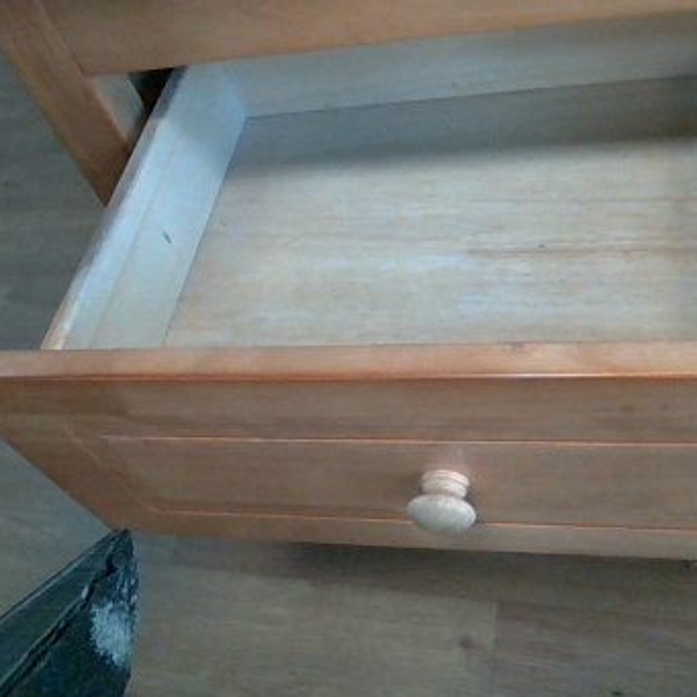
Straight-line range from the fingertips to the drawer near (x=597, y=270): 32.6 centimetres.
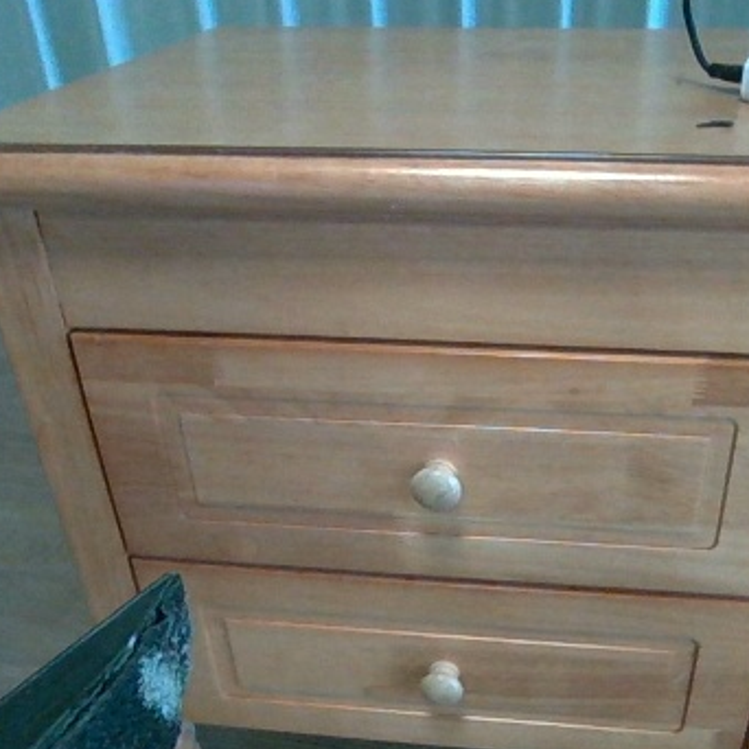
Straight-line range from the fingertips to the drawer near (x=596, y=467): 34.6 centimetres.
